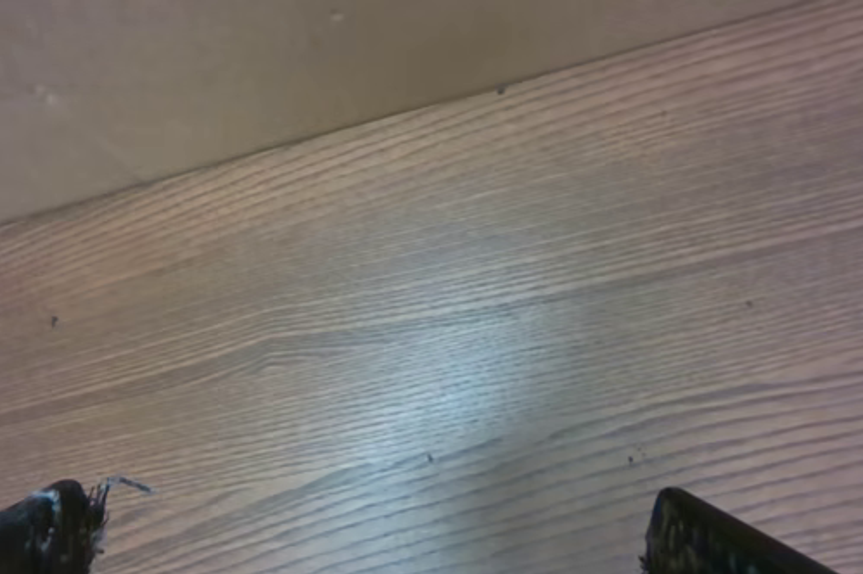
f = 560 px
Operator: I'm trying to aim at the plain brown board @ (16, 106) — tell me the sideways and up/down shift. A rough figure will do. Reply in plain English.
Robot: The alignment correction needed for the plain brown board @ (16, 106) in the gripper's frame is 24 centimeters to the left and 4 centimeters up.
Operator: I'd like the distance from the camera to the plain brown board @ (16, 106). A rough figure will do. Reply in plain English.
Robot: In this image, the depth of the plain brown board @ (16, 106) is roughly 36 centimeters.
